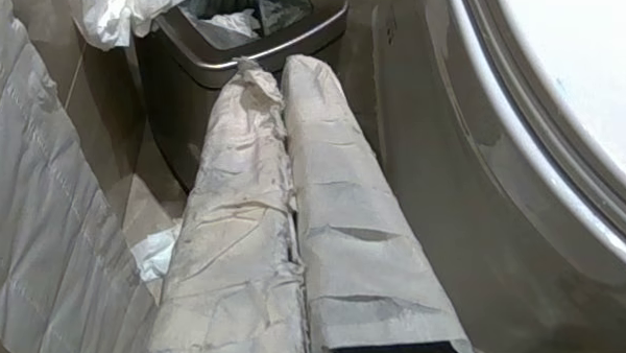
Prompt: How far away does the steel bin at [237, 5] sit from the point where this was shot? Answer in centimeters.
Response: 81.1 cm.

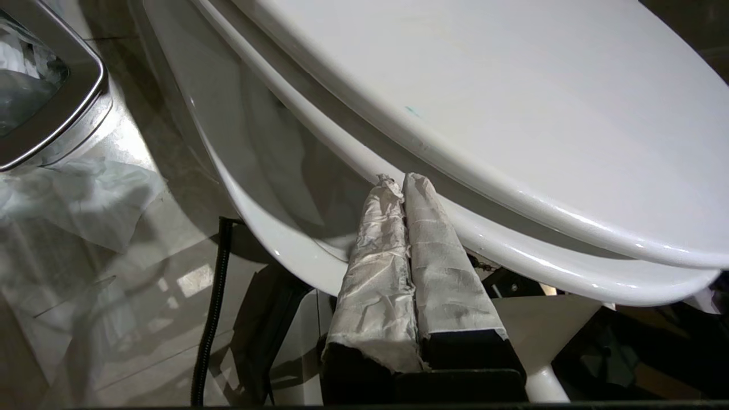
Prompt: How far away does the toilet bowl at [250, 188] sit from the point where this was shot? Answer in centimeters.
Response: 39.6 cm.

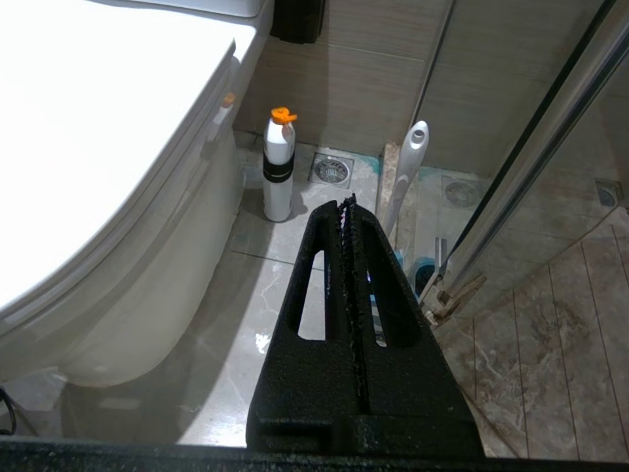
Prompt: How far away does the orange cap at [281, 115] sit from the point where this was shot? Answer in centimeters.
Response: 72.7 cm.

